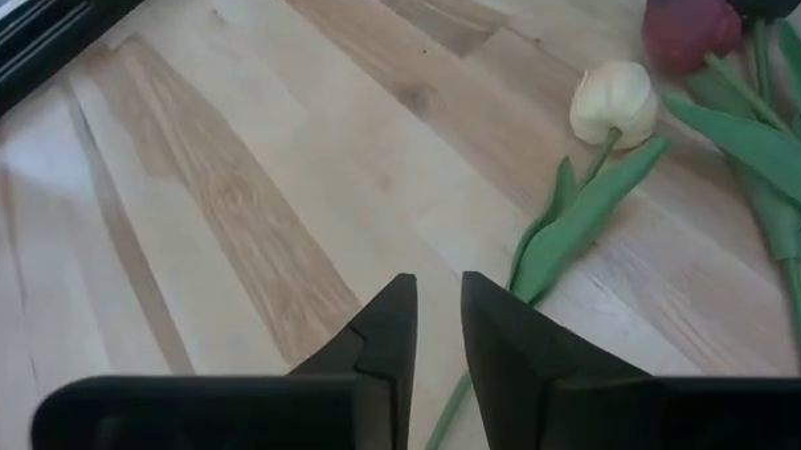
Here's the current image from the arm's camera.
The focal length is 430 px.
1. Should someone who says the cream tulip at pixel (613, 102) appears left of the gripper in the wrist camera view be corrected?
yes
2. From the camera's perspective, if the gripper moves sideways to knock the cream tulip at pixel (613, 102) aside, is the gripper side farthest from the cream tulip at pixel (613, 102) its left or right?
left
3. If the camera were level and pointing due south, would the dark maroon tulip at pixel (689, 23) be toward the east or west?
west
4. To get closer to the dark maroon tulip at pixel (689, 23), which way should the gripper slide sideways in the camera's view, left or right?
right
